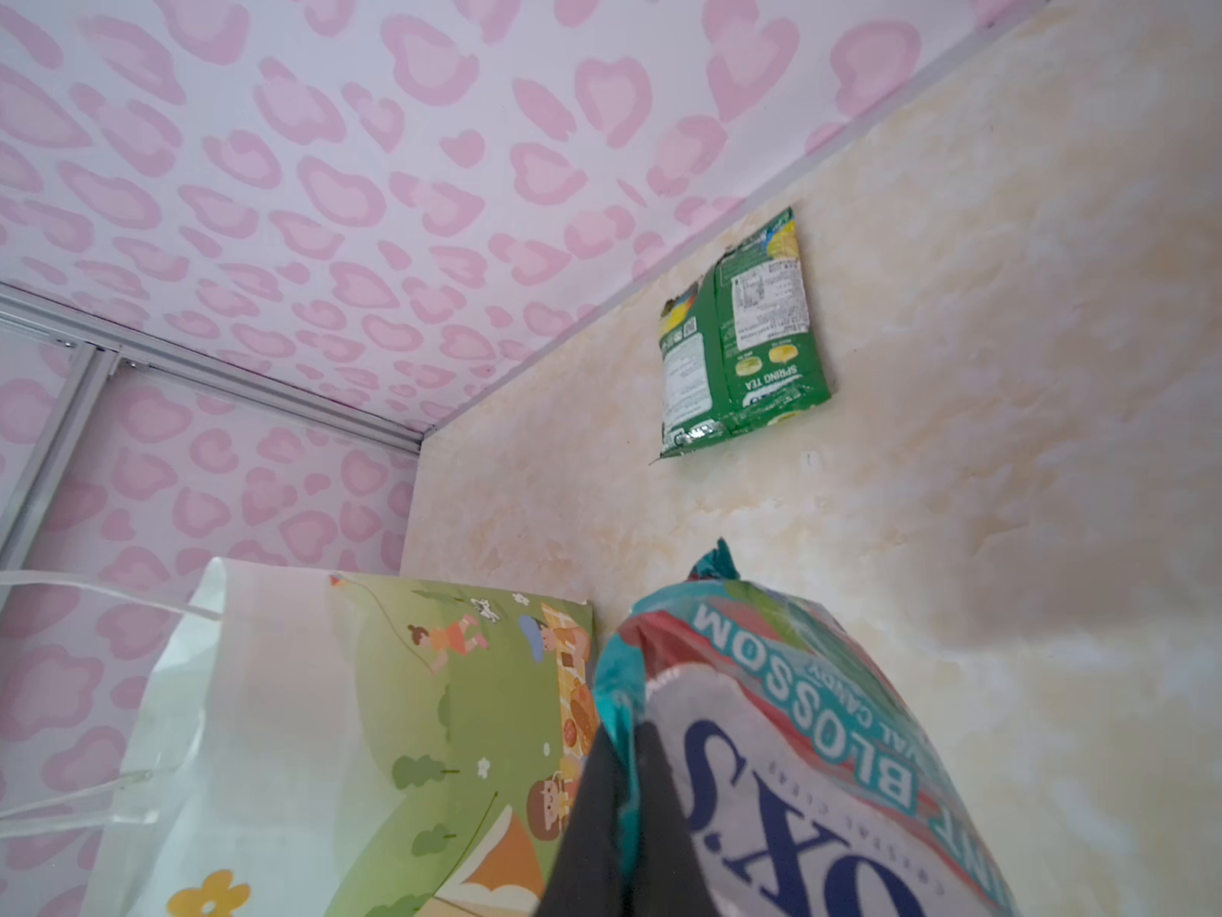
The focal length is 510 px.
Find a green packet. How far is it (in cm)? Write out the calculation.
Pixel: (741, 358)
Edge pixels: (659, 347), (808, 316)
Span in pixels = sqrt((808 - 659)^2 + (347 - 316)^2) = 152 px
True span: about 11.4 cm
Distance from the camera = focal length * true span / span in pixels = 510 * 11.4 / 152 = 38.2 cm
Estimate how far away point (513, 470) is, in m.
0.589
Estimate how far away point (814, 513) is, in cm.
30.8
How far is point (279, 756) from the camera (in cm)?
20.2
